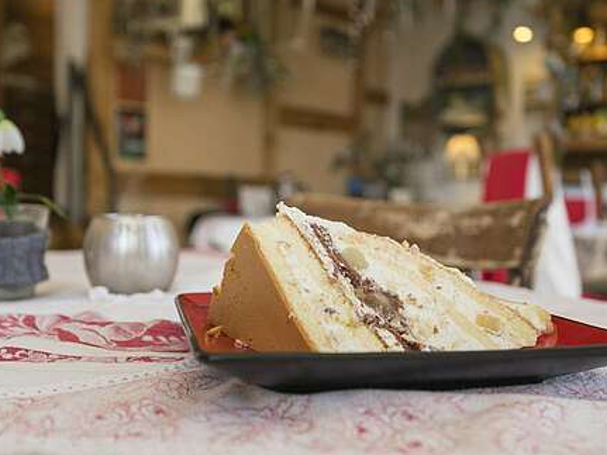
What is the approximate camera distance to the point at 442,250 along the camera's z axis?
1.48m

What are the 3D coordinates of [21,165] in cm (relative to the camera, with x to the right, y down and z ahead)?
(-241, -53, 613)

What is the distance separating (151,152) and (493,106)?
145 inches

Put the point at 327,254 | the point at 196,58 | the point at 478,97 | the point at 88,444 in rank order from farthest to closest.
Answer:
the point at 478,97 → the point at 196,58 → the point at 327,254 → the point at 88,444

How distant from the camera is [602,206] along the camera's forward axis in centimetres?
409

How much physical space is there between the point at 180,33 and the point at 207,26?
35 centimetres

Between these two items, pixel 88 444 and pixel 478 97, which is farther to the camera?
pixel 478 97

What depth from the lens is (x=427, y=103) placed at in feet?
27.1

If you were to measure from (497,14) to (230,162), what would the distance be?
10.8 ft

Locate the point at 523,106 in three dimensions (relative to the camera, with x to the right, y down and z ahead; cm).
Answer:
(232, -128, 727)

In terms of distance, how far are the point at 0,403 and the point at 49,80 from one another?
22.4 feet

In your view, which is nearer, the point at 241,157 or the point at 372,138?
the point at 241,157

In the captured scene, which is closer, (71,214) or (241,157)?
(71,214)

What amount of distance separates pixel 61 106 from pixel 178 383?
5247mm

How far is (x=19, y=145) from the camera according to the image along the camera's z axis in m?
1.03

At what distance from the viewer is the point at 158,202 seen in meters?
6.47

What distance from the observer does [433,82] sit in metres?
8.16

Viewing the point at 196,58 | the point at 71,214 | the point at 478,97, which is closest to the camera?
the point at 71,214

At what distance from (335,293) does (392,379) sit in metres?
0.09

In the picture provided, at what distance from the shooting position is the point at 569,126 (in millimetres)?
6909

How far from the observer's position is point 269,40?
23.1ft

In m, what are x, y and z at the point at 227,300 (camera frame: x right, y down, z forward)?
(-0.06, 0.06, 0.60)

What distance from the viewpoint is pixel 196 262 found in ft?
4.90
